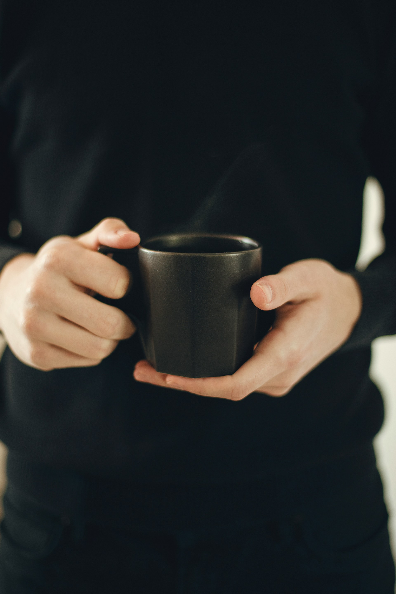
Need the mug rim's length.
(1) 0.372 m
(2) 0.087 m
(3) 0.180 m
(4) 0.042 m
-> (2)
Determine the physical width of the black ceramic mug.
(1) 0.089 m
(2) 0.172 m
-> (1)
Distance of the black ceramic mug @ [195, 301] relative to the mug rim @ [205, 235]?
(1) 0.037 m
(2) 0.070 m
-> (2)
